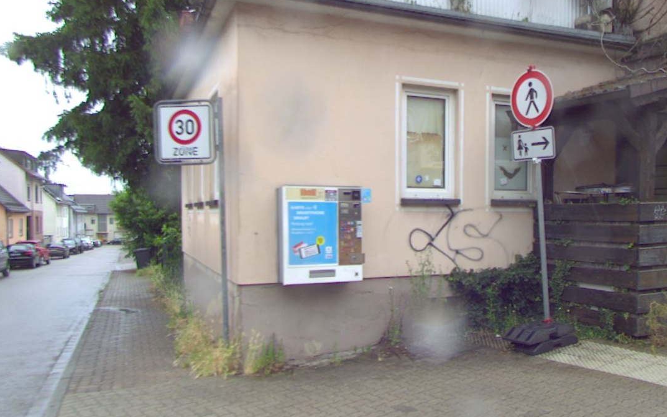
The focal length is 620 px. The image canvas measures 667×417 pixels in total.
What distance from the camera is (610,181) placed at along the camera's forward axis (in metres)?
7.60

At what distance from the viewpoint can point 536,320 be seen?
25.1 ft

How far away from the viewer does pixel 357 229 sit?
6818 mm

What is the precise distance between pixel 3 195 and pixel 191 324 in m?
51.1

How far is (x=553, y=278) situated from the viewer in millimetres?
7878

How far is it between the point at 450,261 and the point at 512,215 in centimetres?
112

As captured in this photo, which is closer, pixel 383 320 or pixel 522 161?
pixel 383 320

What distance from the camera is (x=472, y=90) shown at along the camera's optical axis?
786cm

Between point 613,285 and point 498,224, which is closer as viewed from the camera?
point 613,285

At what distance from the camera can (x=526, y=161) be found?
8.39 meters

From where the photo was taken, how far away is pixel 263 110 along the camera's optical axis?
22.3ft

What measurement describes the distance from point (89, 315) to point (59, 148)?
526 cm

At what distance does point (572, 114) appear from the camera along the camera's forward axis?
305 inches

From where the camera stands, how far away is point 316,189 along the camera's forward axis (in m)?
6.67

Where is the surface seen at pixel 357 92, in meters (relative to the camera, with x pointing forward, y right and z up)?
(7.23, 0.29, 1.29)

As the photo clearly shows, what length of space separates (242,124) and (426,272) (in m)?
2.81

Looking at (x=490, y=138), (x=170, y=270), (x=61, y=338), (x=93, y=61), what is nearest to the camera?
(x=93, y=61)

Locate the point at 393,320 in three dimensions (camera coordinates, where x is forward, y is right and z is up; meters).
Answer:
(7.30, 0.72, -1.29)

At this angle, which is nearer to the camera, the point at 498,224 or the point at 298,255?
the point at 298,255

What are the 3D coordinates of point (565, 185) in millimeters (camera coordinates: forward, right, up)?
(8509, 3256, 309)

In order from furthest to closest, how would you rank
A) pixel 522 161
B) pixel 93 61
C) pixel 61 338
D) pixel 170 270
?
pixel 170 270 > pixel 61 338 > pixel 522 161 > pixel 93 61

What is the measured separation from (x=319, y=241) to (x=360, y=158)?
1.19 meters

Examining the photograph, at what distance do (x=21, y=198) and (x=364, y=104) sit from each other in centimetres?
5846
